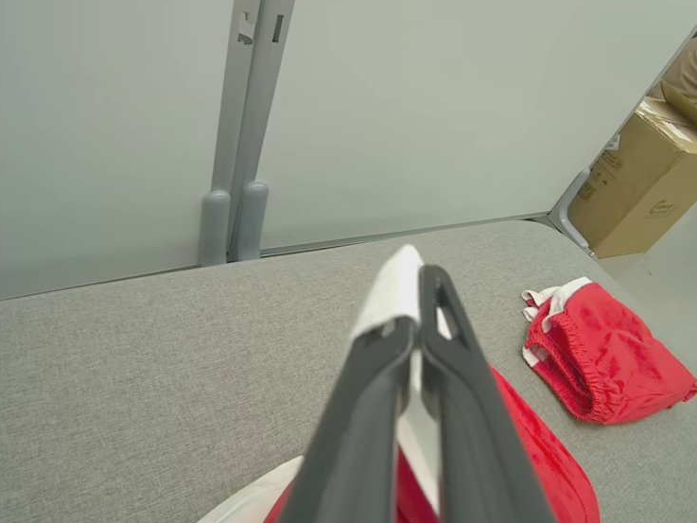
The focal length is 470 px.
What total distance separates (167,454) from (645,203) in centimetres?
133.7

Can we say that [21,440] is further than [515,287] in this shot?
No

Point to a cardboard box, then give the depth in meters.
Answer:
(652, 175), 1.151 meters

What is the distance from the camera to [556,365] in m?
0.445

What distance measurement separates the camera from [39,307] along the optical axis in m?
0.339

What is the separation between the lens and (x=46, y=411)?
11.47 inches

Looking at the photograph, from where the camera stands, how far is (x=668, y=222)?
137.5 centimetres

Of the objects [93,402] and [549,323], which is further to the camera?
[549,323]

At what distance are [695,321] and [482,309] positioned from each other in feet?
3.952

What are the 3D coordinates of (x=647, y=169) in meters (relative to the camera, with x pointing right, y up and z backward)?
(0.797, 0.246, -1.153)

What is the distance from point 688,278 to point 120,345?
1.721m

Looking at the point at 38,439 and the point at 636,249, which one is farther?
the point at 636,249

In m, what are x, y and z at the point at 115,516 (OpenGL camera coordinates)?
(-0.127, -0.140, -0.265)

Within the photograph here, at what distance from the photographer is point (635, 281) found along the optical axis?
4.419 feet

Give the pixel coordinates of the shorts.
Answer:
[610, 365]

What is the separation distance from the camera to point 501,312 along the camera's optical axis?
0.496m

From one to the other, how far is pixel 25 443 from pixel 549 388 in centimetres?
40.7

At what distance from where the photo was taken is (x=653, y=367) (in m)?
0.433

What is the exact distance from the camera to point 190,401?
1.086ft
